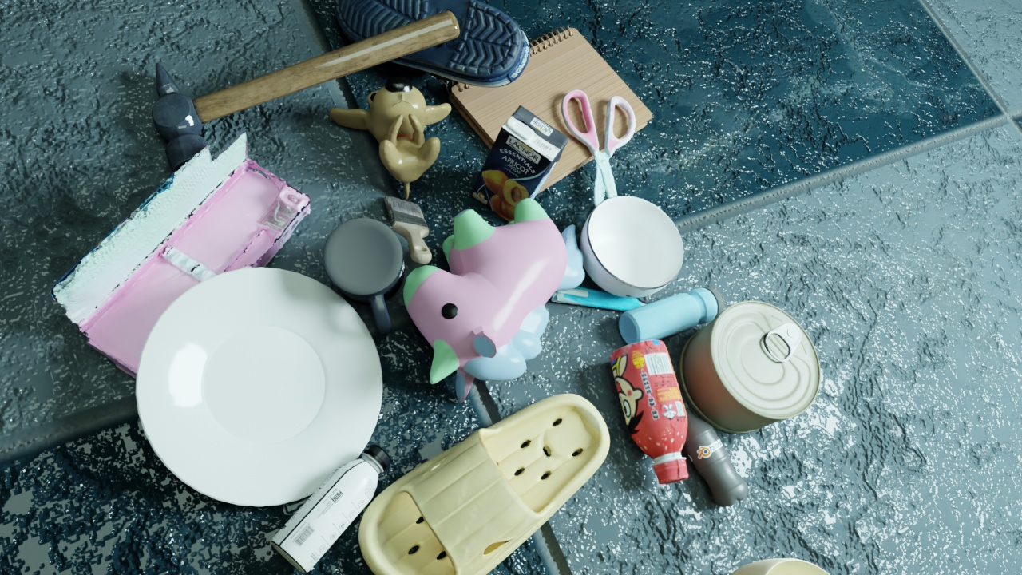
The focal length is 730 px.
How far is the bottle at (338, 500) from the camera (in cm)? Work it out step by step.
Edge pixels: (382, 449), (286, 560)
Real span ≈ 12.5 cm
Span in the image = sqrt((382 - 286)^2 + (560 - 449)^2) = 147 px
Depth = focal length * real span / span in the image = 730 * 12.5 / 147 = 62.1 cm
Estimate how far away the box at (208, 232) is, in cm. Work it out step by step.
Edge pixels: (88, 343), (269, 172)
Real span ≈ 22.1 cm
Span in the image = sqrt((269 - 88)^2 + (343 - 172)^2) = 249 px
Depth = focal length * real span / span in the image = 730 * 22.1 / 249 = 64.8 cm
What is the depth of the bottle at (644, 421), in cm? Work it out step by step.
Edge pixels: (634, 342), (676, 481)
Real span ≈ 14.6 cm
Span in the image = sqrt((676 - 634)^2 + (481 - 342)^2) = 145 px
Depth = focal length * real span / span in the image = 730 * 14.6 / 145 = 73.5 cm
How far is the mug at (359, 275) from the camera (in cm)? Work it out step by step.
Edge pixels: (379, 221), (380, 333)
Real span ≈ 10.6 cm
Span in the image = sqrt((380 - 379)^2 + (333 - 221)^2) = 112 px
Depth = focal length * real span / span in the image = 730 * 10.6 / 112 = 69.1 cm
